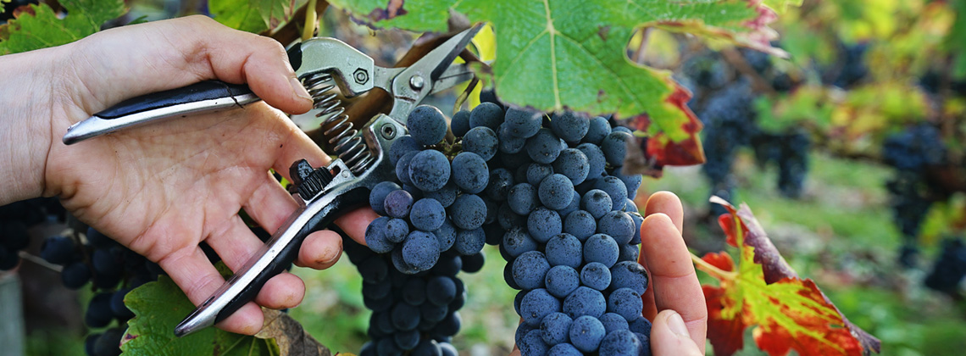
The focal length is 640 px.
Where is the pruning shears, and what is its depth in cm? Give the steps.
Pixel: (306, 179)
Edge pixels: (176, 327), (477, 31)
Span in the image = sqrt((477 - 176)**2 + (327 - 31)**2) = 422 px
Real span ~ 19.2 cm
Distance = focal length * real span / span in the image = 640 * 19.2 / 422 = 29.1 cm
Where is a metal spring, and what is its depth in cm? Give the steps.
Pixel: (337, 123)
Edge pixels: (311, 75), (363, 171)
Span in the image = sqrt((363 - 311)**2 + (171 - 75)**2) = 109 px
Real span ~ 5.1 cm
Distance = focal length * real span / span in the image = 640 * 5.1 / 109 = 29.9 cm
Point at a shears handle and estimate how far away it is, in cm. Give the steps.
Pixel: (161, 108)
Edge pixels: (67, 130), (248, 88)
Span in the image = sqrt((248 - 67)**2 + (130 - 88)**2) = 186 px
Real span ~ 7.8 cm
Distance = focal length * real span / span in the image = 640 * 7.8 / 186 = 26.8 cm
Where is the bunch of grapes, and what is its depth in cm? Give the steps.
Pixel: (912, 180)
Edge pixels: (904, 265), (918, 124)
Span in the image = sqrt((918 - 904)**2 + (265 - 124)**2) = 142 px
Real span ~ 18.9 cm
Distance = focal length * real span / span in the image = 640 * 18.9 / 142 = 85.2 cm
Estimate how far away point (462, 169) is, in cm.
25.2
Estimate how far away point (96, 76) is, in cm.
28.1
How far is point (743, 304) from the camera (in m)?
0.365
